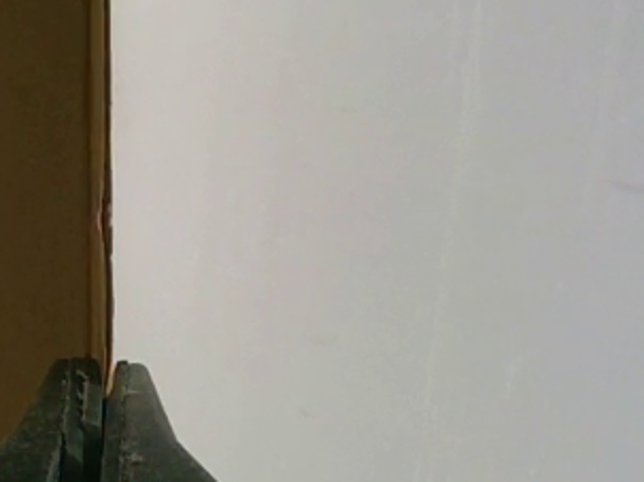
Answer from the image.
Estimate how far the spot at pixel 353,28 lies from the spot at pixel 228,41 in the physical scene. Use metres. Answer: approx. 0.073 metres
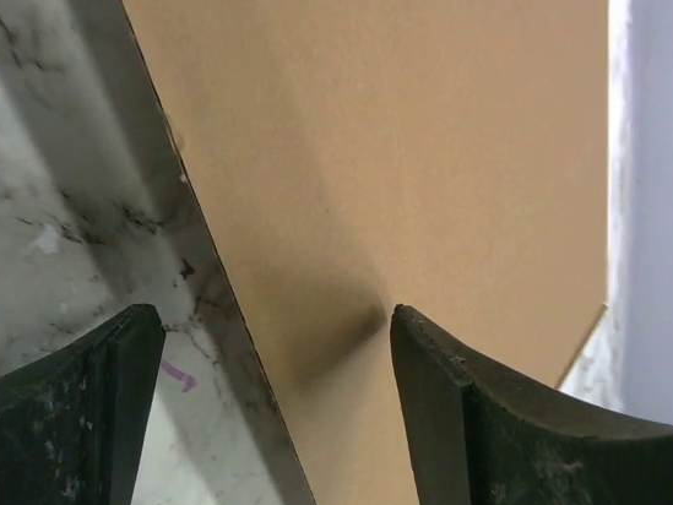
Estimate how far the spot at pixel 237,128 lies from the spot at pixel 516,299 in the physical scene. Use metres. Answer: approx. 0.162 metres
